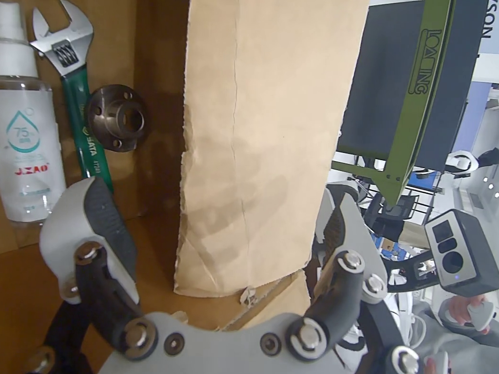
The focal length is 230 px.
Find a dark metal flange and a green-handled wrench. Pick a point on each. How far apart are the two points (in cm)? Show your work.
Dark metal flange: at (117, 117), depth ≈ 18.2 cm
Green-handled wrench: at (71, 87), depth ≈ 16.5 cm
Difference in the image plane ≈ 3.4 cm
Depth difference = 18.2 - 16.5 = 1.7 cm
Total distance = √(difference in the image plane² + depth difference²) = √(3.4² + 1.7²) = 3.8 cm
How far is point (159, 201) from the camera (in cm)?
26.0
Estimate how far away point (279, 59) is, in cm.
12.5
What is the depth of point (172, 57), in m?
0.221
